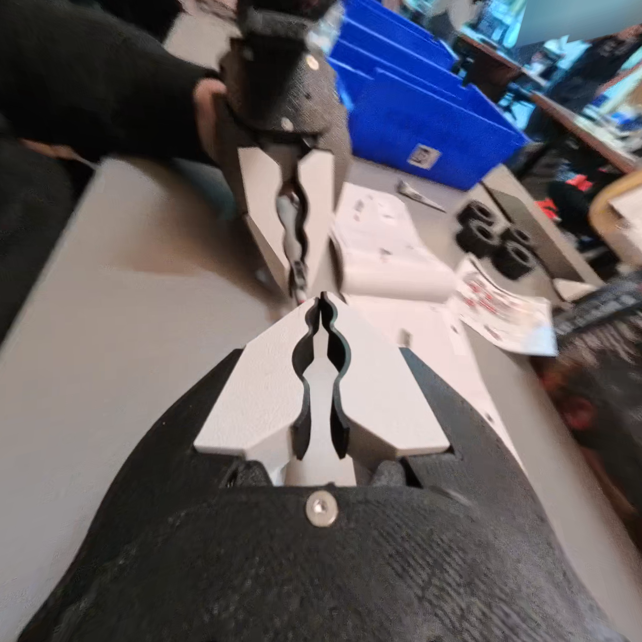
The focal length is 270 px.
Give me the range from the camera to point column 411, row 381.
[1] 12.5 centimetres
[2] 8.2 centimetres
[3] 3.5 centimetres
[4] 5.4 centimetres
[2] 8.2 centimetres

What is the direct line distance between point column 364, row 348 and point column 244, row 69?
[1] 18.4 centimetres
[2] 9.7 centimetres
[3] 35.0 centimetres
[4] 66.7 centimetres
[1] 18.4 centimetres

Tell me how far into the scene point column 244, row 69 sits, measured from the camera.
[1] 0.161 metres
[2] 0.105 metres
[1] 0.161 metres

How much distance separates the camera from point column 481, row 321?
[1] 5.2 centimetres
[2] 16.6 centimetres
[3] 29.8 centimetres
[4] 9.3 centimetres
[3] 29.8 centimetres

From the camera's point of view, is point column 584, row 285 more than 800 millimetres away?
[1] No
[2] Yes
[1] No

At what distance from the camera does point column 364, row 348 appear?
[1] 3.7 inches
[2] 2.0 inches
[1] 3.7 inches

